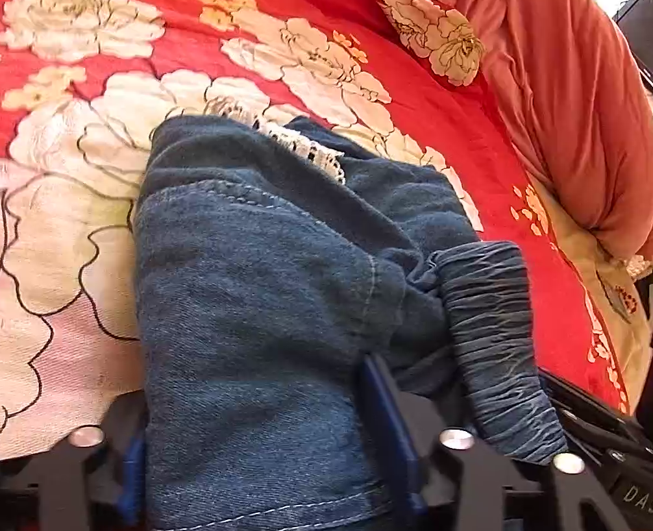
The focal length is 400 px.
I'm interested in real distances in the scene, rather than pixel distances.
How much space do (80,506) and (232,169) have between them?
103 mm

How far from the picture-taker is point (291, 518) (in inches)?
2.95

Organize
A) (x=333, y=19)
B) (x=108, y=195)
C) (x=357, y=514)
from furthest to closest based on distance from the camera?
(x=333, y=19) → (x=108, y=195) → (x=357, y=514)

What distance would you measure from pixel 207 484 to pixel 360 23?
52.6cm

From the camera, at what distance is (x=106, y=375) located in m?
0.095

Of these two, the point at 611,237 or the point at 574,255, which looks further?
the point at 611,237

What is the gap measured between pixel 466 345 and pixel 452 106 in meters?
0.394

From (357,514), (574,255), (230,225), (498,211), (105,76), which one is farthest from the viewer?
(574,255)

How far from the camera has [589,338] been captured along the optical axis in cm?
33.3

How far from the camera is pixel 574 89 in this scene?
1.601 feet

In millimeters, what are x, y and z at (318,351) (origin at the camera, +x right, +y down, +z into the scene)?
(-2, 22, 102)

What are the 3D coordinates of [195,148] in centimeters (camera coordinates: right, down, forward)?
(-4.2, -3.8, 12.2)

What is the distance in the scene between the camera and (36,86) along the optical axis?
0.135m

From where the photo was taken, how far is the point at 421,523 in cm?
6.5

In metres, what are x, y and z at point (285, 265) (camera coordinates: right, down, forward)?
(-0.011, 0.000, 0.105)

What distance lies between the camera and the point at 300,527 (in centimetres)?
7.5

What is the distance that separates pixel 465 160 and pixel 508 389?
1.041ft

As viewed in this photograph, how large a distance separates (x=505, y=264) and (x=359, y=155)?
10.8 cm

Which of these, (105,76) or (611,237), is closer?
(105,76)

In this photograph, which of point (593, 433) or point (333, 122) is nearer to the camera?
point (593, 433)

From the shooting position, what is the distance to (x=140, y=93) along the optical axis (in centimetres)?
16.9

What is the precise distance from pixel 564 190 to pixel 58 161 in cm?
70.2

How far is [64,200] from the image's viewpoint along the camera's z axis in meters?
0.115
